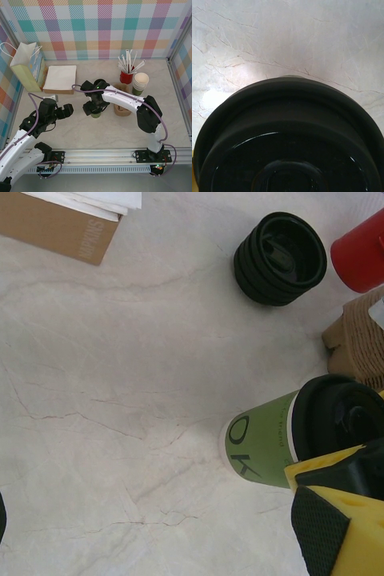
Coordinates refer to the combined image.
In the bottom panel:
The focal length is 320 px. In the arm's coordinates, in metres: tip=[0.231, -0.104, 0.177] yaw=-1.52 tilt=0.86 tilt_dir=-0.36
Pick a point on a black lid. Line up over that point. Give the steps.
Black lid: pixel (342, 420)
Going straight down, the gripper lands at: (56, 493)
Gap right in the picture ≈ 0.153 m
Gap up in the picture ≈ 0.042 m
Picture right, in the arm's axes = (cos(yaw), sin(yaw)) = (cos(-1.52), sin(-1.52)) = (0.051, -0.999)
Picture up, in the arm's axes = (-sin(yaw), cos(yaw)) = (0.999, 0.051)
Move = gap right × picture right + gap up × picture up = 0.153 × (0.051, -0.999) + 0.042 × (0.999, 0.051) = (0.050, -0.151) m
New position = tip + move = (0.231, -0.104) + (0.050, -0.151) = (0.281, -0.255) m
Distance to move = √(0.050² + (-0.151)²) = 0.159 m
Lined up before moving (within 0.02 m)? 0.159 ≥ 0.02, so no
